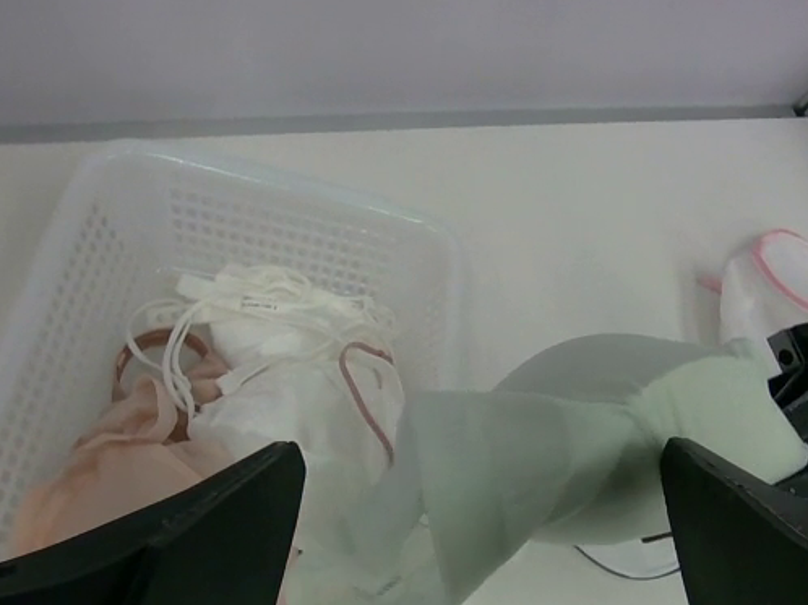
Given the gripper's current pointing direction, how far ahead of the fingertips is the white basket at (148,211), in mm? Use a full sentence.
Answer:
Projected onto the approach axis, the distance from the fingertips to the white basket at (148,211) comes to 299mm.
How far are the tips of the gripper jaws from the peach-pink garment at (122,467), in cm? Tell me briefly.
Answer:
The peach-pink garment at (122,467) sits 30.8cm from the gripper's fingertips.
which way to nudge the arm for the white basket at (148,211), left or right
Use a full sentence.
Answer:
To bring the tool in line with the white basket at (148,211), nudge it left.
